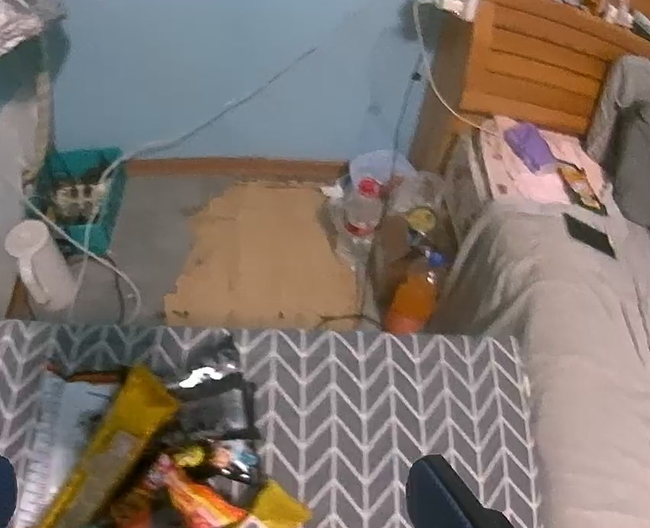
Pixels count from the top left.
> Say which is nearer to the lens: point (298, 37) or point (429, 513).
point (429, 513)
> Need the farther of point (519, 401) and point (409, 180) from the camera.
point (409, 180)
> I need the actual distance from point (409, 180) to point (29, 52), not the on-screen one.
41.4 inches
